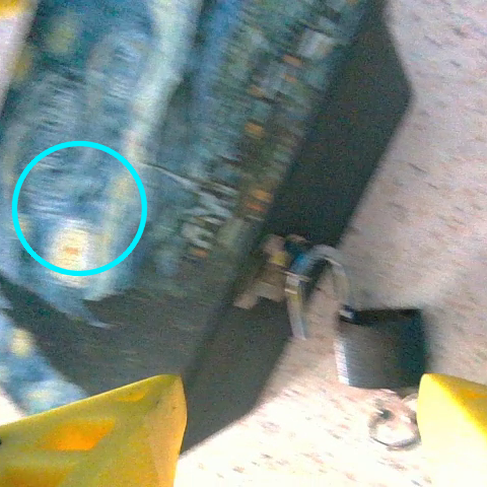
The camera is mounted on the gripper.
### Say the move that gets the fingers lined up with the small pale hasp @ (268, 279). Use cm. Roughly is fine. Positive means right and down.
-1, -1

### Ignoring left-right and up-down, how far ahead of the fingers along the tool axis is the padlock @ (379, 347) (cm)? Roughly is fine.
4

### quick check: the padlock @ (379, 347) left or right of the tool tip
right

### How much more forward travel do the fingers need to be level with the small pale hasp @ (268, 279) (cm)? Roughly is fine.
4

